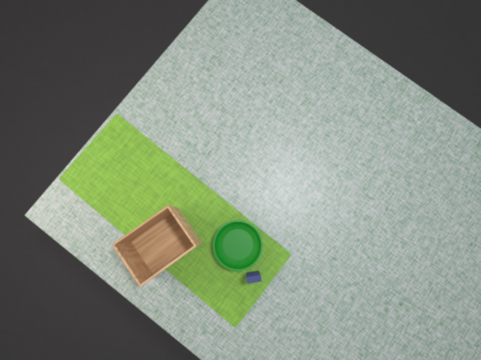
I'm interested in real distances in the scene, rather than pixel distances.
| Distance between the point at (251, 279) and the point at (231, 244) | 10 cm |
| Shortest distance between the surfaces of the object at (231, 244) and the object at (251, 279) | 1 cm |
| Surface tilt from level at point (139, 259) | 89 degrees |
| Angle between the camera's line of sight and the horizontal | 82 degrees |
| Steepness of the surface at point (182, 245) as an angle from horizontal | 0 degrees |
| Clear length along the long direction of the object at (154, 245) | 14 cm |
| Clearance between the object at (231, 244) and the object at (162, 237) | 3 cm |
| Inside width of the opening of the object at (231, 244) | 11 cm |
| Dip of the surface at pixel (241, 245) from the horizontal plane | 0 degrees |
